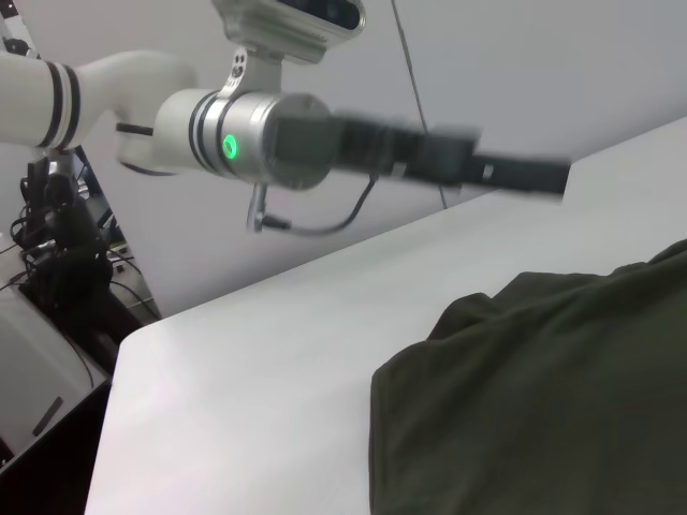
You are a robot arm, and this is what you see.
The image puts the point at <510, 392> at a depth of 45.2 centimeters.
From the point at <375, 64> to the point at <623, 323> it is 46.3 centimeters.
Between the point at <554, 40> and the point at <623, 323>, the one that comes first in depth is the point at <623, 323>.
The camera is separated from the point at <134, 317> by 216.1 centimeters.
Along the camera's viewing axis, the point at <313, 271> is 80.2 centimeters out.
The image puts the point at <375, 64> at a depth of 80.4 centimeters.
The point at <608, 59> lies at roughly 86.2 centimeters from the camera.
